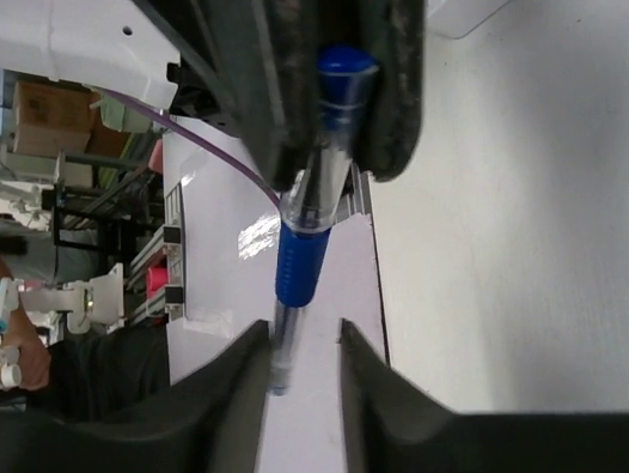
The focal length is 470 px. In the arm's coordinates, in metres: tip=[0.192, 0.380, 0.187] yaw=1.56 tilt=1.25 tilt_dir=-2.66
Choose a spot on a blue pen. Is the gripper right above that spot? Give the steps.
Blue pen: pixel (347, 70)
Where the gripper would land: (580, 330)
Offset right in the image: about 0.076 m (measured parallel to the ground, though from here the point appears left of the landing spot)
Offset up in the image: about 0.038 m
Image right, in the arm's axes = (cos(yaw), sin(yaw)) = (cos(1.56), sin(1.56)) = (0.011, 1.000)
Image up, in the arm's axes = (-sin(yaw), cos(yaw)) = (-1.000, 0.011)
Move = offset right * image right + offset up * image up = 0.076 * (0.011, 1.000) + 0.038 * (-1.000, 0.011) = (-0.037, 0.076) m
Goal = tip + move = (0.192, 0.380) + (-0.037, 0.076) = (0.155, 0.456) m
Distance to move = sqrt((-0.037)^2 + 0.076^2) = 0.085 m
Lined up (within 0.02 m)? 0.085 >= 0.02, so no
